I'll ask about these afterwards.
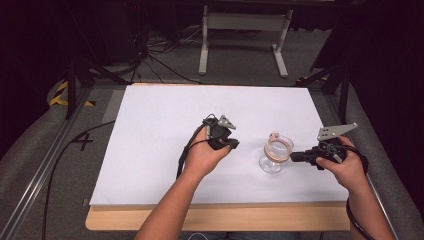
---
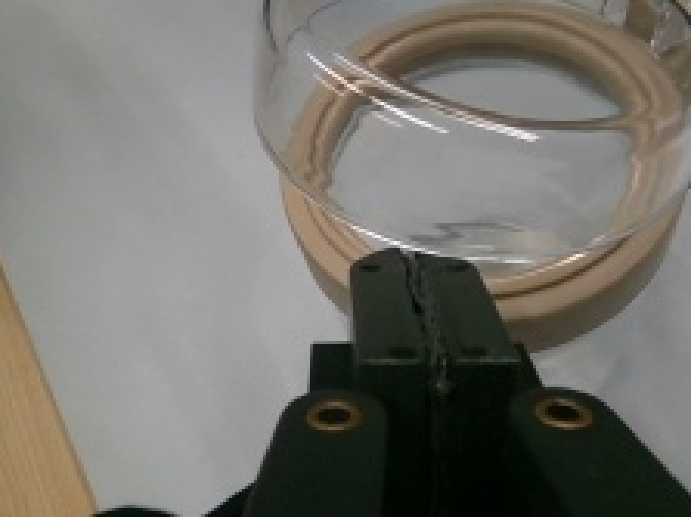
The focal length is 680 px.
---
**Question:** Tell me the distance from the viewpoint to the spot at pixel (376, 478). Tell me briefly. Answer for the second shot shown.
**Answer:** Approximately 6.1 cm.

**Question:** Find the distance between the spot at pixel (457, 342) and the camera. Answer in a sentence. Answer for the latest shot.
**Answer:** It's about 7.8 cm away.

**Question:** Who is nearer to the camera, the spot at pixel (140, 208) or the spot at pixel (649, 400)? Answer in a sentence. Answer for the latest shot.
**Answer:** The spot at pixel (649, 400) is closer to the camera.

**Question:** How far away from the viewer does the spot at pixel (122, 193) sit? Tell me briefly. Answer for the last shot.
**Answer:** 26.7 cm from the camera.

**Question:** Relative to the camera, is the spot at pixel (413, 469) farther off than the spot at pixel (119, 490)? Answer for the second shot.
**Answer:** No

